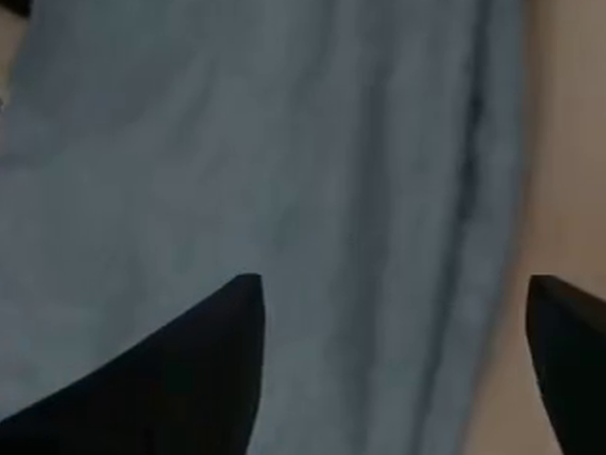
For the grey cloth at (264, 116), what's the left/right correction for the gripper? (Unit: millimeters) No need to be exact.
Left: 36 mm

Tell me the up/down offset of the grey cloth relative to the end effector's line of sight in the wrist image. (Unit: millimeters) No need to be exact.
Up: 9 mm

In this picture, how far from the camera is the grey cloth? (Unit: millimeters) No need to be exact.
200 mm

